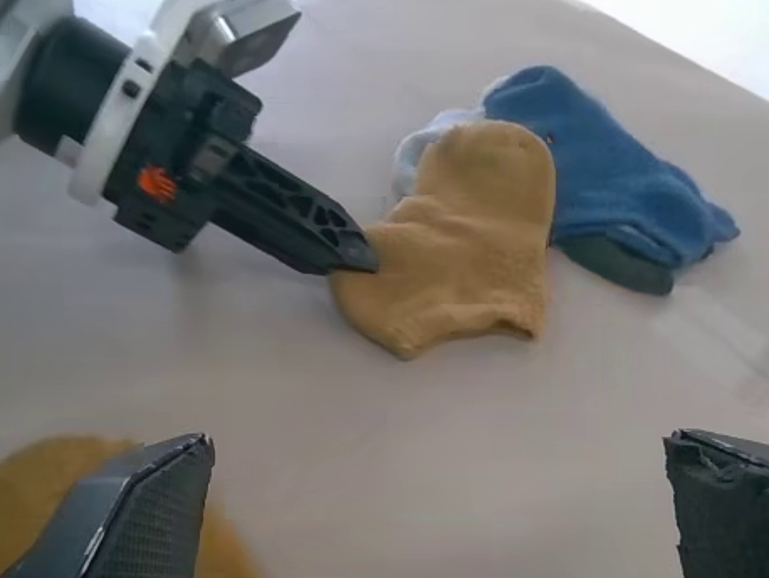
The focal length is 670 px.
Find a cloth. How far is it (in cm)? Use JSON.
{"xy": [462, 246], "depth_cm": 29.0}
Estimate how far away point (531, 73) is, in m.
0.403
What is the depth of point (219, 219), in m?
0.257
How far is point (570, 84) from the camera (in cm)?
38.8
